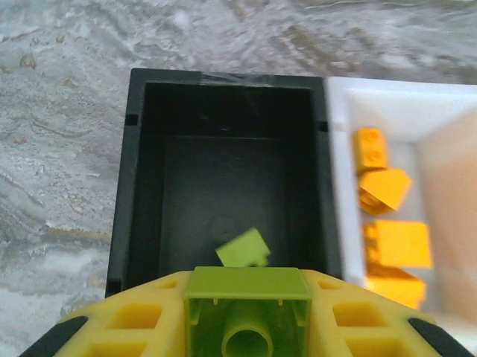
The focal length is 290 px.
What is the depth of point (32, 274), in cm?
21.0
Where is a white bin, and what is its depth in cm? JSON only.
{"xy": [426, 120], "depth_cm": 22.1}
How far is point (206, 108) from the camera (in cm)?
20.0
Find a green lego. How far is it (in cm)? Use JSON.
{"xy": [246, 312], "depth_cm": 8.3}
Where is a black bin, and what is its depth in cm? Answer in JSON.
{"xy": [226, 152], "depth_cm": 24.5}
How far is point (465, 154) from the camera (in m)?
0.210
